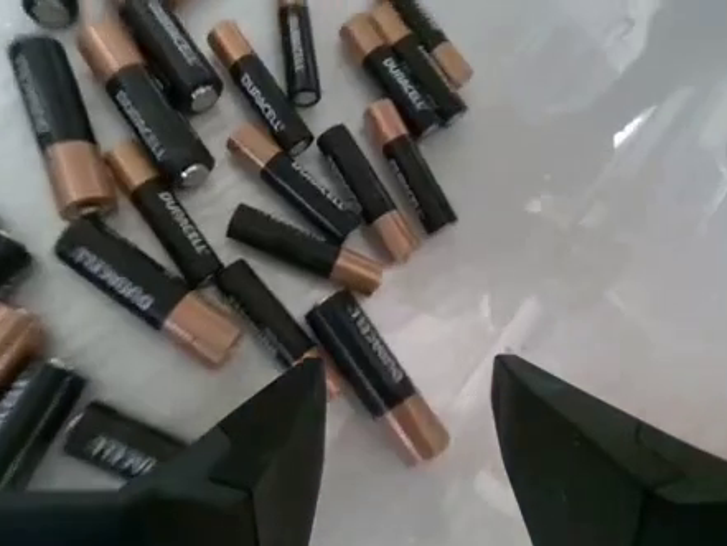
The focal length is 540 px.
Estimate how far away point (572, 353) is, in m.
0.164
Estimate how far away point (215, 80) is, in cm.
14.8
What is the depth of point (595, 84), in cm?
19.6
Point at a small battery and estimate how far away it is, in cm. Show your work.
Position in the image: (112, 442)
Opposite edges: (110, 472), (135, 419)
Size in the image = √((135 − 110)² + (472 − 419)²) = 59 px
Real size ≈ 1.2 cm
Distance = focal length × real size ÷ size in the image = 540 × 1.2 ÷ 59 = 11.0 cm
